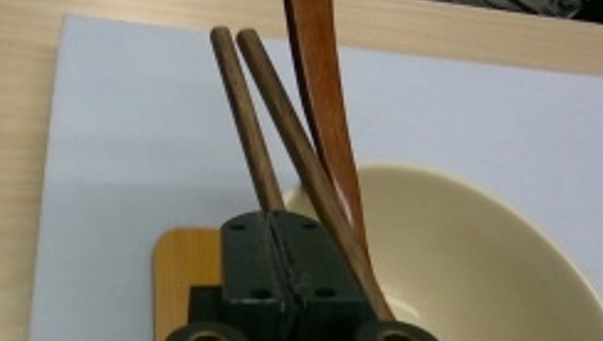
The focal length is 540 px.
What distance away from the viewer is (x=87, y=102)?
247 mm

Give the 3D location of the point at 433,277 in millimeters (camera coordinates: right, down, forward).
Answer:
(49, 41, 209)

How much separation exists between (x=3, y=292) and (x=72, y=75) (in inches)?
4.37

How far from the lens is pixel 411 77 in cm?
33.9

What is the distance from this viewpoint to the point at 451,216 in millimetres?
198

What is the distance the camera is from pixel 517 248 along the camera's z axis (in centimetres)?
19.4

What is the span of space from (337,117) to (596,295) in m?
0.10

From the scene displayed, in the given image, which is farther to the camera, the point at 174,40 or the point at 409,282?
the point at 174,40

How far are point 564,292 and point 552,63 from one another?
301 millimetres

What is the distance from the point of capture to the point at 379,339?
0.236 feet

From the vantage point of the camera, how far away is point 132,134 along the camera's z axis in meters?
0.24

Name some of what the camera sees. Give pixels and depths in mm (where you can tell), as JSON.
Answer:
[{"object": "wooden coaster", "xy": [184, 275]}, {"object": "cream bowl", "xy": [493, 292], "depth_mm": 201}, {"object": "brown spoon", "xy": [315, 58], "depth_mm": 169}]

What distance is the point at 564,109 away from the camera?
1.211 ft

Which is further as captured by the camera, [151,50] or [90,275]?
[151,50]

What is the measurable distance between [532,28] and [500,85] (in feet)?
0.44

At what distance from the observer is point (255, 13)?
0.36 m

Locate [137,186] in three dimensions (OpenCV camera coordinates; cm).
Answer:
(-7.2, 0.7, 22.9)

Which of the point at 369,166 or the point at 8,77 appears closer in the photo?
the point at 369,166
